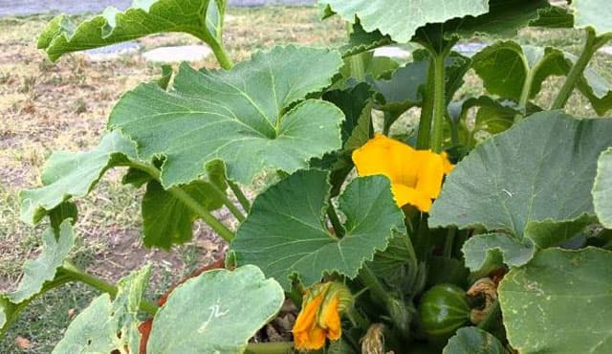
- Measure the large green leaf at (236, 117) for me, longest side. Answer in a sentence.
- It's about 0.8 feet long.
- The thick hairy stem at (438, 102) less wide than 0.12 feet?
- Yes
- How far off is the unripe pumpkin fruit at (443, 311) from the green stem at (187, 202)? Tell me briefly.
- Best guess: 1.1 feet.
